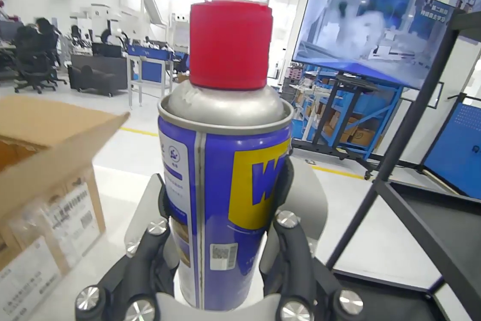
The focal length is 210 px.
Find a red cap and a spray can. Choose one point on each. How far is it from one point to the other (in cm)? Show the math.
Red cap: at (230, 34), depth ≈ 6.6 cm
Spray can: at (224, 126), depth ≈ 7.1 cm
Offset in the image plane ≈ 3.0 cm
Depth offset = 7.1 − 6.6 = 0.5 cm
Distance = √(offset in the image plane² + depth offset²) = √(3.0² + 0.5²) = 3.0 cm
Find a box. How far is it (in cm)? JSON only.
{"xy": [30, 209], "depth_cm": 22.9}
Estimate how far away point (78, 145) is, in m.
0.217
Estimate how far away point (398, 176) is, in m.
2.680
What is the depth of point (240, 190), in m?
0.082
